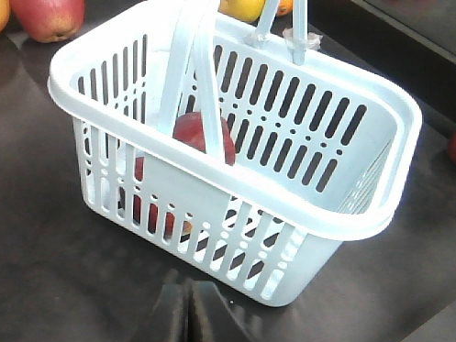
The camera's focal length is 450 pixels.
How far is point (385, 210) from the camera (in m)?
0.30
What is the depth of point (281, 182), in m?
0.50
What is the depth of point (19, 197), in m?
0.44
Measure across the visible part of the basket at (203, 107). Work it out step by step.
True size ≈ 27.2 cm
Endpoints: (78, 38), (393, 213)
Apparent size = √((393 - 78)² + (213 - 38)²) = 360 px
